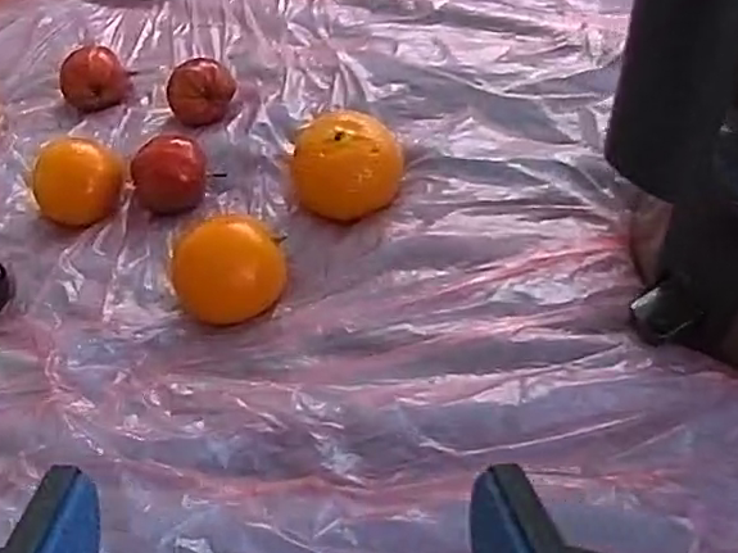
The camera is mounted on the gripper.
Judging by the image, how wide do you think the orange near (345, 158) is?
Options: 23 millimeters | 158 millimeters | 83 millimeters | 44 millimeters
44 millimeters
